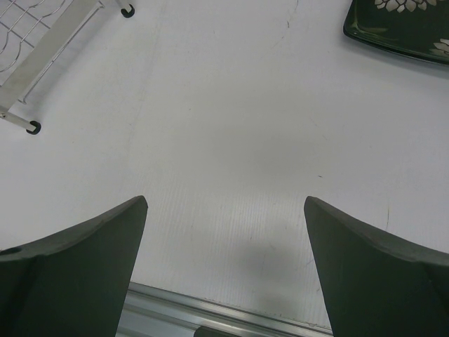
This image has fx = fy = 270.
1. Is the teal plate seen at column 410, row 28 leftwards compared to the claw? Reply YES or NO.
NO
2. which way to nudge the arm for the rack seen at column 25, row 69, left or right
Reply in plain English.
The answer is left.
